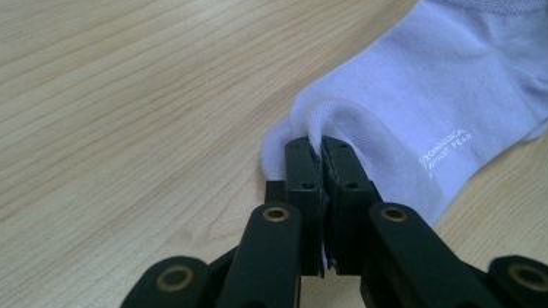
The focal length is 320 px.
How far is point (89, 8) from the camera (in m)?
0.178
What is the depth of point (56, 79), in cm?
15.5
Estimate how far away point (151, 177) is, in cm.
14.0
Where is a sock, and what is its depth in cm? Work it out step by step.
Location: (455, 89)
Endpoints: (382, 37), (486, 161)
Size in pixels = sqrt((486 - 382)^2 + (161 - 37)^2) = 162 px
Actual size: about 8.2 cm
Depth = focal length * actual size / size in pixels = 320 * 8.2 / 162 = 16.2 cm
